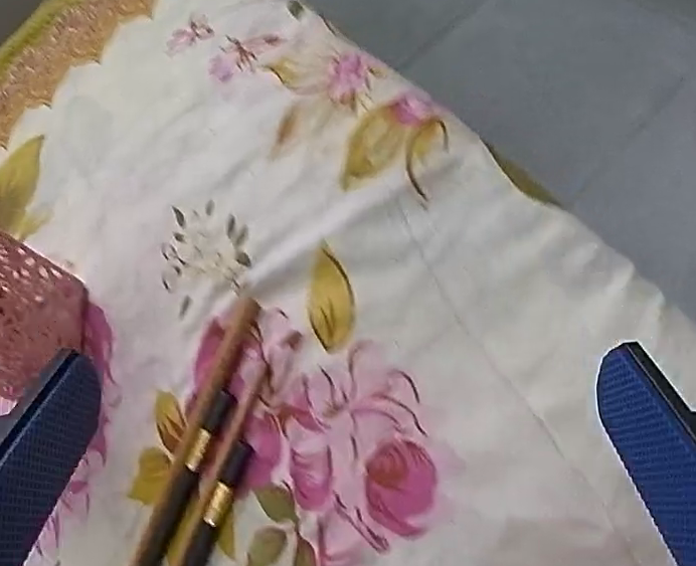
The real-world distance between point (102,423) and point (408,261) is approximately 190 millimeters.
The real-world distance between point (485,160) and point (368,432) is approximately 132 millimeters.
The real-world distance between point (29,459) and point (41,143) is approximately 448 millimeters.
